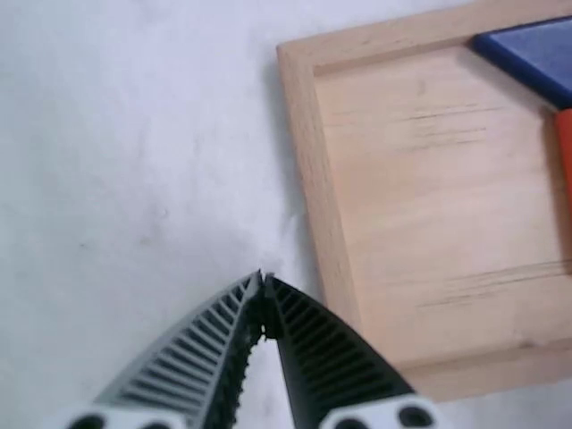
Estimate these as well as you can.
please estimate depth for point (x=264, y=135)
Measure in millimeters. ~135 mm.
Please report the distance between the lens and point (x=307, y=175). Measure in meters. ~0.132 m.
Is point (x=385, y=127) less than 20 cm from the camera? Yes.
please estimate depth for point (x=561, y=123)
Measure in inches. ~5.0 in.
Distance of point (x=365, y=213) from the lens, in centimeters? ~13.3 cm.
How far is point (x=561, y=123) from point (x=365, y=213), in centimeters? ~6.7 cm.
